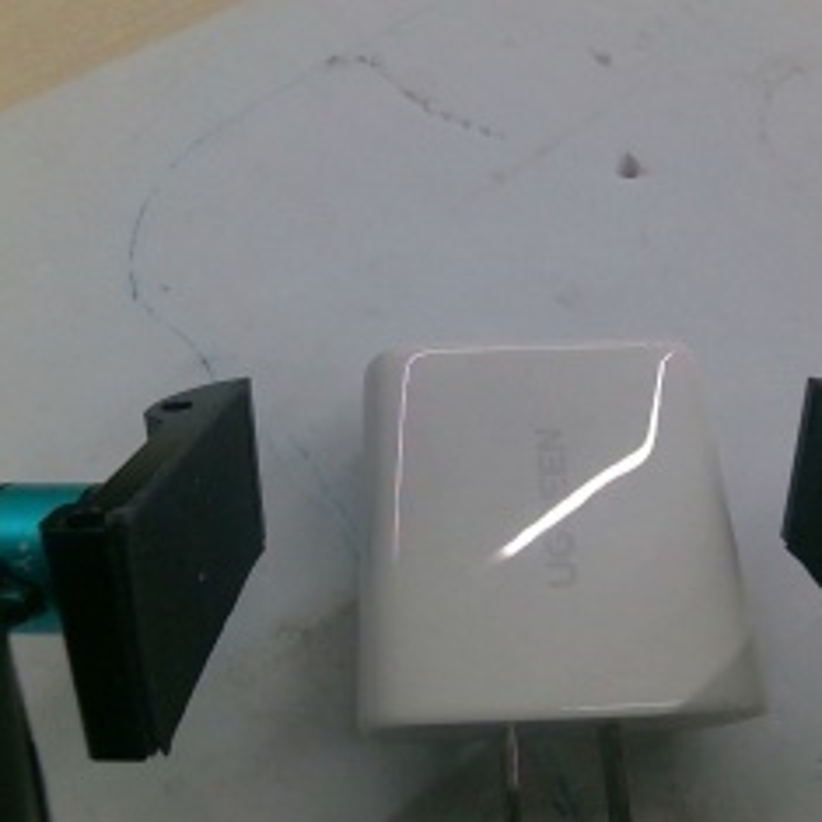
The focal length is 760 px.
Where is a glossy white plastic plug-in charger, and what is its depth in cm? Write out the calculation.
Location: (554, 578)
Edge pixels: (553, 348), (561, 719)
Span in the image = √((561 − 553)² + (719 − 348)²) = 371 px
True span ≈ 4.6 cm
Depth = focal length × true span / span in the image = 760 × 4.6 / 371 = 9.4 cm
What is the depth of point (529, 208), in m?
0.149
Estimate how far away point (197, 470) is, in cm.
8.0
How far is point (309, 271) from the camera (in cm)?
14.1
